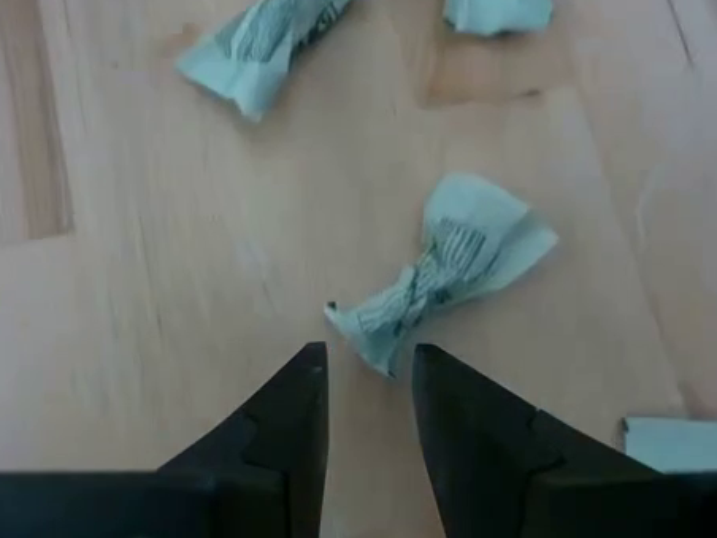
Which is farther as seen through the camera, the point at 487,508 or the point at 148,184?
the point at 148,184

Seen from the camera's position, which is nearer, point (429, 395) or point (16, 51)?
point (429, 395)

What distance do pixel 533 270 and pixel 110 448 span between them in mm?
105

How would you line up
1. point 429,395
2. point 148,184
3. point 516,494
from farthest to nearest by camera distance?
point 148,184, point 429,395, point 516,494

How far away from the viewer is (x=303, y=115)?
0.415 ft

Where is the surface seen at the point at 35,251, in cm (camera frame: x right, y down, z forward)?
(-7.4, -0.4, 11.2)

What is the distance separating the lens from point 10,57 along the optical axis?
0.12 m

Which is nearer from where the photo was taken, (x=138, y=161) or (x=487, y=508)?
(x=487, y=508)

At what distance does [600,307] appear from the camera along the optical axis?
0.13 meters

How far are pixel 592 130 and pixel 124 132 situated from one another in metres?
0.12

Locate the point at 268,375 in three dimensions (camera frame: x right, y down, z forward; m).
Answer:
(-0.020, 0.024, 0.114)

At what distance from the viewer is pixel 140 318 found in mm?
112

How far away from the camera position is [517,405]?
0.254 feet

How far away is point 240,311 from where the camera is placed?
0.12 meters

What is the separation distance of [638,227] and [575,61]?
0.154 feet

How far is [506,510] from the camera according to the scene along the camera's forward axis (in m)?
0.07

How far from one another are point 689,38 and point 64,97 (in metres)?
0.16

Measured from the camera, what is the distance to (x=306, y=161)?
0.12 meters

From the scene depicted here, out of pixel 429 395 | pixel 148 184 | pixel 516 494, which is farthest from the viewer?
pixel 148 184

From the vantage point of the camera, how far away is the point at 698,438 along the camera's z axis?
0.12 meters

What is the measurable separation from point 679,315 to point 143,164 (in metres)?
0.14

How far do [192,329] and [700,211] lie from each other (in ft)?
0.42

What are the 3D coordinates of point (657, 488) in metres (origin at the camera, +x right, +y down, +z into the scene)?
(0.023, 0.017, 0.040)
